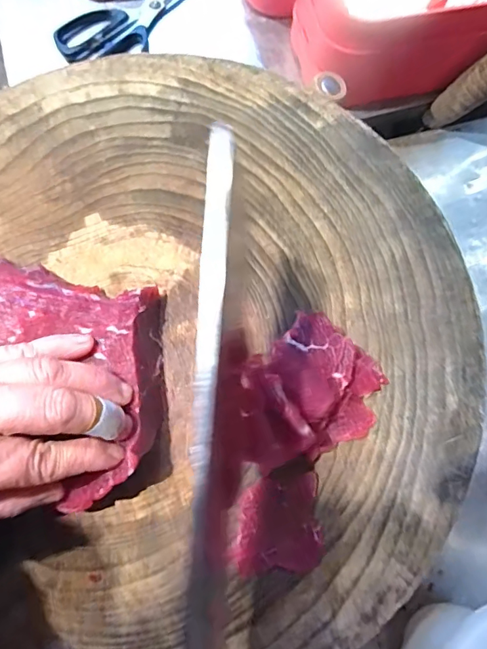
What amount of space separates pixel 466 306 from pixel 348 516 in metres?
0.153

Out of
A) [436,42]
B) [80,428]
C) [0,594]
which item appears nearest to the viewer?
[80,428]

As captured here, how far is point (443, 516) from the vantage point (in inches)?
11.28

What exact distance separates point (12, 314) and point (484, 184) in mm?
431

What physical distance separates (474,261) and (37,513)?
0.404 m

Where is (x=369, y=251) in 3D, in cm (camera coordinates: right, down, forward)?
(8.3, -5.0, 30.9)

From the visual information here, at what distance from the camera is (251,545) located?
10.78 inches

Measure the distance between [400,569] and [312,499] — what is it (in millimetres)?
62

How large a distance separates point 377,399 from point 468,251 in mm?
220

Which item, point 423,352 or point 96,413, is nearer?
point 96,413

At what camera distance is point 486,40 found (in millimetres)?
392

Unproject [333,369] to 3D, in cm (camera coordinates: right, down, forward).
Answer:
(5.1, 2.5, 27.3)

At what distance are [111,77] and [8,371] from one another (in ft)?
0.733

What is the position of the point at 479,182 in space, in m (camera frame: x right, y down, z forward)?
(0.227, -0.139, 0.447)

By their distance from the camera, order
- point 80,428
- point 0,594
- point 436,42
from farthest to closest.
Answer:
point 436,42 → point 0,594 → point 80,428

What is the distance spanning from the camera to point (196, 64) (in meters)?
0.317

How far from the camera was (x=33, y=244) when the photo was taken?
0.959 ft

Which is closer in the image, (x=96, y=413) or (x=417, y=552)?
(x=96, y=413)

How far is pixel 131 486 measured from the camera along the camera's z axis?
10.83 inches

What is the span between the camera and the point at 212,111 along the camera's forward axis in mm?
315

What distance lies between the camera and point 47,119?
0.305 meters

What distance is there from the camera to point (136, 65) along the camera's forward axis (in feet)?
1.035

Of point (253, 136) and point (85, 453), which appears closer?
point (85, 453)
